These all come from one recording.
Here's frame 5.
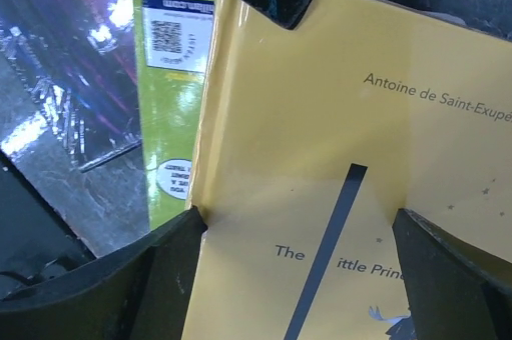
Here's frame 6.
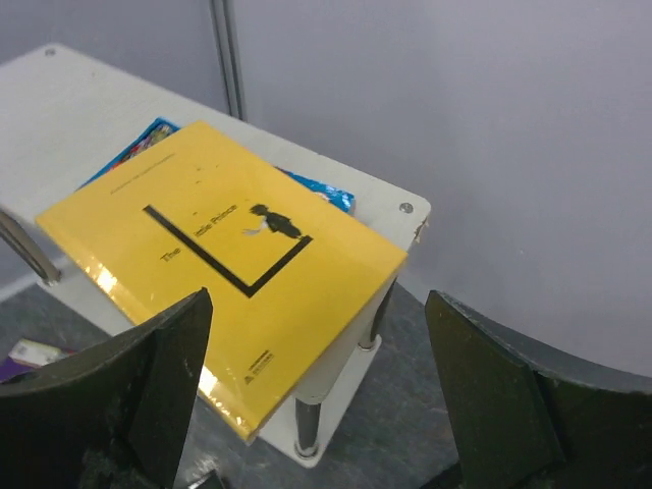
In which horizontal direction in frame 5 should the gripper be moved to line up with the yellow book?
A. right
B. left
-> A
